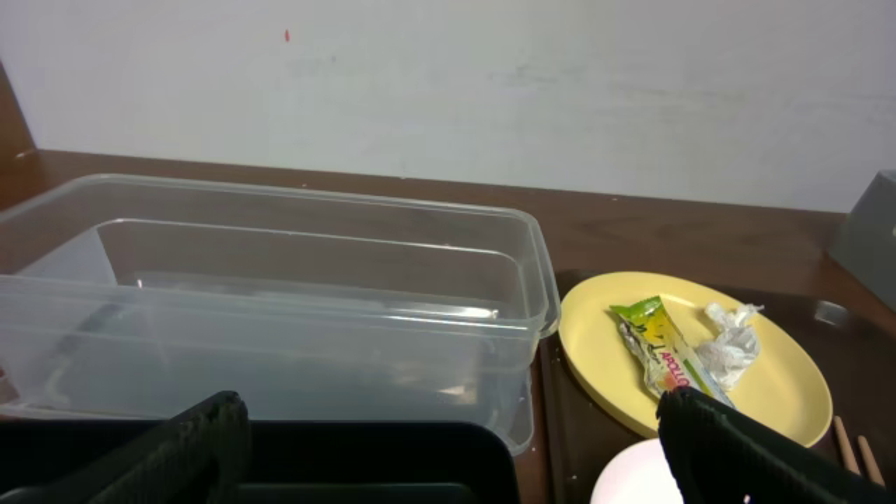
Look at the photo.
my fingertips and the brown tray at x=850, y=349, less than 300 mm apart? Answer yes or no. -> no
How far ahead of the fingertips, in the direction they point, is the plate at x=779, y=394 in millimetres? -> approximately 171 mm
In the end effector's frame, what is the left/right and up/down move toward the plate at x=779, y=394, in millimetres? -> right: 231 mm, then down: 157 mm
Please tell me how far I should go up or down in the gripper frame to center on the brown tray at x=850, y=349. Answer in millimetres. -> down: 165 mm
